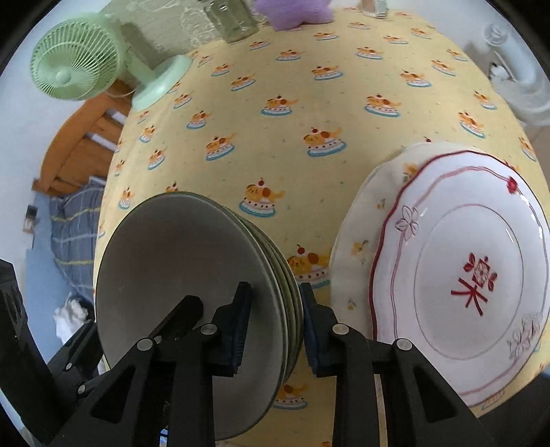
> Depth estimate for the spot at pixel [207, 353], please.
approx. 6.7cm
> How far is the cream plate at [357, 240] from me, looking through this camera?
approx. 12.0cm
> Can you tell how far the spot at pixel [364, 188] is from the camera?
approx. 12.5cm
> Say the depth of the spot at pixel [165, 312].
approx. 12.9cm
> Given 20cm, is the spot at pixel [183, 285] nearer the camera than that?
yes
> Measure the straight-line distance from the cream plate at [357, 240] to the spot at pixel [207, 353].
approx. 10.0cm
